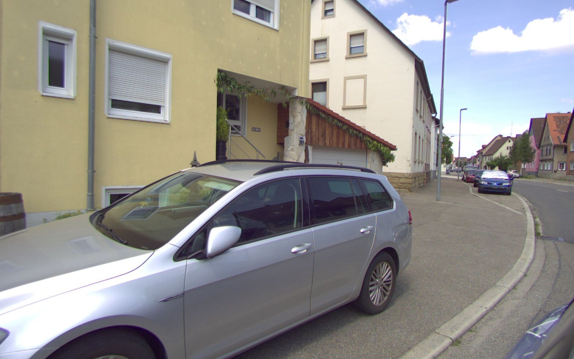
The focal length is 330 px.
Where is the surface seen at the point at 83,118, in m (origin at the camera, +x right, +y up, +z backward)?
(-3.70, 1.07, -5.76)

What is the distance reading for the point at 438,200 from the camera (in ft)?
44.8

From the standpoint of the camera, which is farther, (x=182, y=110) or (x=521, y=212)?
(x=521, y=212)

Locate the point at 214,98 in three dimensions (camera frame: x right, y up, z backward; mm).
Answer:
(-2091, 2246, -9241)

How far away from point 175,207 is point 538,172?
83278 mm

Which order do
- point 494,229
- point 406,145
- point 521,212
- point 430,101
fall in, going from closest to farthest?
1. point 494,229
2. point 521,212
3. point 406,145
4. point 430,101

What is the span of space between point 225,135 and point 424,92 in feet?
61.1

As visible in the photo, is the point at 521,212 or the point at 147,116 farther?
the point at 521,212

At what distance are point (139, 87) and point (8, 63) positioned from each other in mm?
2070

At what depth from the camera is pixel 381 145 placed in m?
12.9

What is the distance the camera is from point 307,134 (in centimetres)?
1014

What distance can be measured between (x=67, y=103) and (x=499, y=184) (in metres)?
22.3

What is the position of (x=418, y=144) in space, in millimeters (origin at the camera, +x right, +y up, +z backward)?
(8150, 2084, -20476)

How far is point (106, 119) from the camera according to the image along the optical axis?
603 centimetres

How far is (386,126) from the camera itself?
60.3ft

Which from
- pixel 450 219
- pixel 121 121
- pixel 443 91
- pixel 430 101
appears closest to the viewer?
pixel 121 121

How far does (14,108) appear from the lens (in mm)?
5095

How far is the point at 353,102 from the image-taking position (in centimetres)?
1912

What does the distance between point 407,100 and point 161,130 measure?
14748 millimetres

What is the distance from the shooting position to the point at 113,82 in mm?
6158

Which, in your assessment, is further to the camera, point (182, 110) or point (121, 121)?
point (182, 110)

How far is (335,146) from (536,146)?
2709 inches

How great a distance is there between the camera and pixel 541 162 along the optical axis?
67.2 metres
